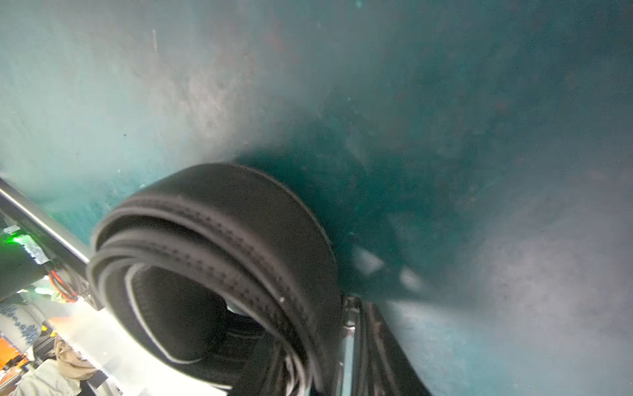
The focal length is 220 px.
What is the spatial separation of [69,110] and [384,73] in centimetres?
19.6

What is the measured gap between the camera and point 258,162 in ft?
0.325

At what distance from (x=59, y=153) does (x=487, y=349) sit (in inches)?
11.92

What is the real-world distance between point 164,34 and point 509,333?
174mm

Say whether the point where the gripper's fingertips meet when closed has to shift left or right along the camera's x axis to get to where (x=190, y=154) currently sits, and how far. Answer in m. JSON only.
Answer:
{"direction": "left", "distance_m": 0.067}

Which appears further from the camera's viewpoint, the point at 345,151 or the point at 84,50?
the point at 84,50

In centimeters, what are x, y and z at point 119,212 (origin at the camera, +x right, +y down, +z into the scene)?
(-6.6, 0.5, 7.2)

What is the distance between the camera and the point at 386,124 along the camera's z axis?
72 millimetres

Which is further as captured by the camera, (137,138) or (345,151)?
(137,138)

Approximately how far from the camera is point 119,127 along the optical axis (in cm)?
12.8

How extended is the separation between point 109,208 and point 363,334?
0.701 feet

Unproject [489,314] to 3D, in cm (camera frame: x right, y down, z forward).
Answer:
(6.4, 4.3, 8.4)

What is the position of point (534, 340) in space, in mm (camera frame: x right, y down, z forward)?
(78, 50, 81)

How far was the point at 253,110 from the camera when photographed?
89 mm

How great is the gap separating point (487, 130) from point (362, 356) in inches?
2.81

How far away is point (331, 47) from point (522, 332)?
115 mm

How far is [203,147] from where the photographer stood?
4.24 inches

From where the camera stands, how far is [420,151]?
0.071 m

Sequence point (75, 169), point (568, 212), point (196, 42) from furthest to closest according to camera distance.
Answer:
point (75, 169)
point (196, 42)
point (568, 212)

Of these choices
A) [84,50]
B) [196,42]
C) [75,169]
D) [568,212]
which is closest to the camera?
[568,212]

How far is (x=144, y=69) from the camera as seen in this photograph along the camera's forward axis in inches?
3.99

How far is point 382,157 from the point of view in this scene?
7.7 centimetres

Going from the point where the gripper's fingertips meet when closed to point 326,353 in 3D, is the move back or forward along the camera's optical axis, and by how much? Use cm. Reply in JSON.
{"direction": "back", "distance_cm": 2.1}

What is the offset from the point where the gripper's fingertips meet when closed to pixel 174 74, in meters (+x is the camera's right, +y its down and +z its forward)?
(-0.064, -0.099, 0.001)

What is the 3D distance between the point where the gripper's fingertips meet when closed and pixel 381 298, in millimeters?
29

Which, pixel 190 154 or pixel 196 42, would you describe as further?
pixel 190 154

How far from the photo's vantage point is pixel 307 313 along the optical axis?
70 millimetres
